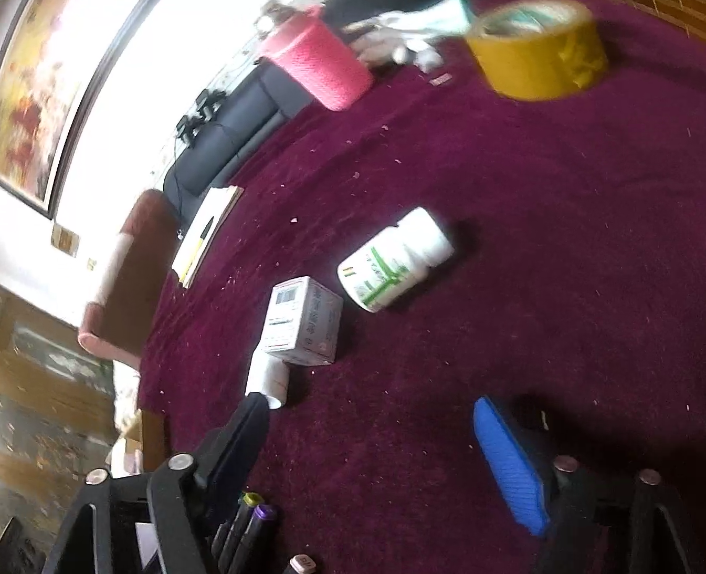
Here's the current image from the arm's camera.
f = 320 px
Prompt: Using depth, how far is the point at 410,154 from the point at 341,494?
Response: Approximately 9.9 in

Prompt: From the camera, how far is the point at 341,494?
Response: Approximately 6.0 in

Prompt: Compute the depth of the point at 263,137 in camera coordinates.
Response: Approximately 50.5 in

Prompt: Checking: how far is the point at 370,299 from my camera right now?
Response: Approximately 6.9 in

Prompt: How far is the point at 210,363 located from the point at 370,299?
Response: Approximately 9.3 in

Prompt: Which is nearer to us in this shot, the point at 516,317 or the point at 410,154?
Response: The point at 516,317

Prompt: How far does the camera sit from the point at 210,363?
Response: Approximately 12.8 in

Prompt: Determine the distance from the point at 137,231 to the point at 263,137.
Response: Approximately 33.4 in

